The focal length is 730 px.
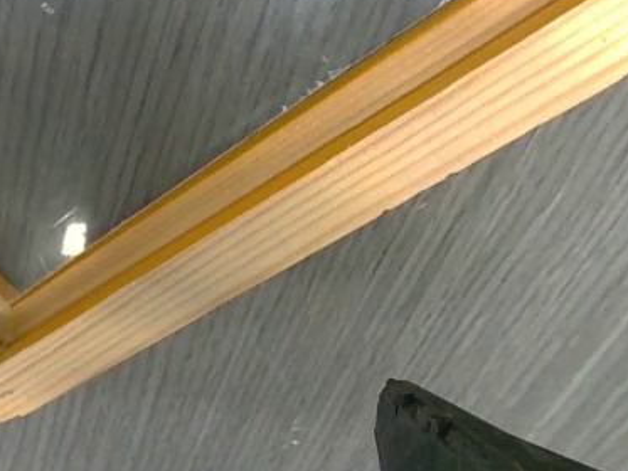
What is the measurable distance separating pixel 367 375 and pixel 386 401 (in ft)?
0.115

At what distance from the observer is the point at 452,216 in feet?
0.530

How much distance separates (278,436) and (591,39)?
11.7cm

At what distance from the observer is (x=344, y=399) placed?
18.5cm

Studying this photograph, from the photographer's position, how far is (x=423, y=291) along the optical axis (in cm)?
17.0

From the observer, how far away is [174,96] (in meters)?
0.147

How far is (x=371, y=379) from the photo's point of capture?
18.2cm

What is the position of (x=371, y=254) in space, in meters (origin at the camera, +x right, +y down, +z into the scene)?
(0.012, 0.005, 0.165)

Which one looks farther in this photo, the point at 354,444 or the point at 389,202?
the point at 354,444

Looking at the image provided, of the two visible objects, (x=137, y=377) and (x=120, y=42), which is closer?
(x=120, y=42)

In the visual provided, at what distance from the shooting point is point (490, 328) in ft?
0.576

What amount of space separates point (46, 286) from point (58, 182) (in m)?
0.025

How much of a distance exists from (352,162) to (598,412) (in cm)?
9.8

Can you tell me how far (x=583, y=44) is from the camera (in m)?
0.128

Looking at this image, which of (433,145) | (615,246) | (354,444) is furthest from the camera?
(354,444)

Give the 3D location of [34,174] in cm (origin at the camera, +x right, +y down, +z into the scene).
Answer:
(-6.1, -1.4, 15.3)

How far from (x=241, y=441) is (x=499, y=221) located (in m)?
0.086

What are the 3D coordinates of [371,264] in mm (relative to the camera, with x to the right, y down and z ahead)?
(12, 7, 167)

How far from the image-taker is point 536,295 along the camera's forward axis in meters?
0.171

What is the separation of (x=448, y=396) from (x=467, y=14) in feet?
0.301

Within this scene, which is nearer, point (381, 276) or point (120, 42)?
point (120, 42)

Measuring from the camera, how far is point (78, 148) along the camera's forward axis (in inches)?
5.94

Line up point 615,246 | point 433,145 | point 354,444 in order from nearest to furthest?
1. point 433,145
2. point 615,246
3. point 354,444
